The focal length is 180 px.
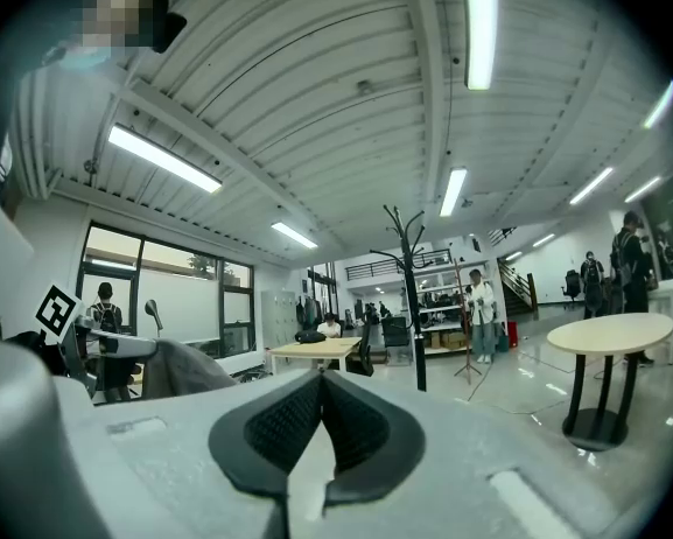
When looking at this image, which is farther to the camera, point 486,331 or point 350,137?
point 486,331

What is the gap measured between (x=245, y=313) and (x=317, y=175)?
3.407 meters

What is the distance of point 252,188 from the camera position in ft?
6.967

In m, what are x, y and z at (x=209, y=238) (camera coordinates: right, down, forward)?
(-2.412, -0.626, 2.876)

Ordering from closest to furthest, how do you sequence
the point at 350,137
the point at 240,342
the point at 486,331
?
the point at 350,137 → the point at 486,331 → the point at 240,342

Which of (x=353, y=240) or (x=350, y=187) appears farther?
(x=353, y=240)

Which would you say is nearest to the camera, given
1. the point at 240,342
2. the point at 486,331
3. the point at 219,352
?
the point at 486,331

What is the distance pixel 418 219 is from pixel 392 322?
2.187m

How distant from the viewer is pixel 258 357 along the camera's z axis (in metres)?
3.571

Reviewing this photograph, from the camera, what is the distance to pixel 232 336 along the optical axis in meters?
3.415

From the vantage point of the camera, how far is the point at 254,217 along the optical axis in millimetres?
2791

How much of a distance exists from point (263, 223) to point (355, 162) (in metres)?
1.939

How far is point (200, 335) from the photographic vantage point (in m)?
2.748

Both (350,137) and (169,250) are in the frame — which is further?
(169,250)

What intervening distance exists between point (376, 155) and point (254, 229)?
2.476 meters

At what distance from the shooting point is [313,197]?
2558mm

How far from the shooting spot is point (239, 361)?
3.163 m

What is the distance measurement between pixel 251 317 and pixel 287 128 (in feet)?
12.781

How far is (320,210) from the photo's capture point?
9.573 feet

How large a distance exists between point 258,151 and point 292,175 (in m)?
0.537

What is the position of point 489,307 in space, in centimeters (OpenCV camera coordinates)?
(249.0, 57.0, 232.9)

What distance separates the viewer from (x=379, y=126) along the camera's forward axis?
150.6 centimetres

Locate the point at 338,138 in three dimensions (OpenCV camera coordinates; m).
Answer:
(0.039, -1.369, 1.618)
